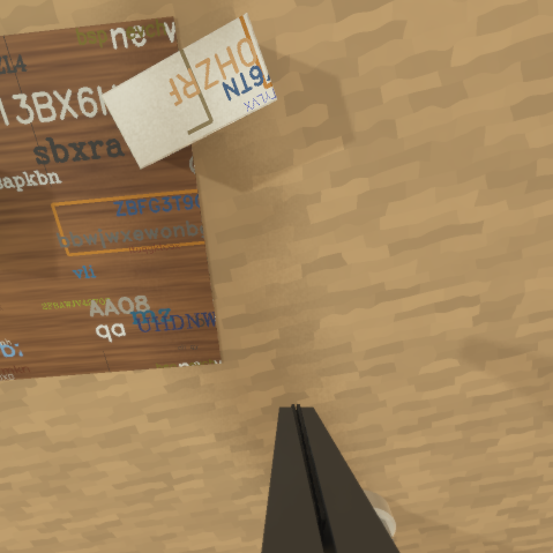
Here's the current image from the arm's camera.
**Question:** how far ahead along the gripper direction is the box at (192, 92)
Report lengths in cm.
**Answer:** ~10.2 centimetres

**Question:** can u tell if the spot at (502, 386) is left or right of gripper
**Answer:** right

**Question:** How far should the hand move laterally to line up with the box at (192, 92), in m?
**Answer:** left by 0.042 metres

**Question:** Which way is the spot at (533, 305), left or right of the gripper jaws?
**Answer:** right

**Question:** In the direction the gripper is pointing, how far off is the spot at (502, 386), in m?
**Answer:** ~0.162 metres

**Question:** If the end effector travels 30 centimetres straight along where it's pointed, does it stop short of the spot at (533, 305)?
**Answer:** no

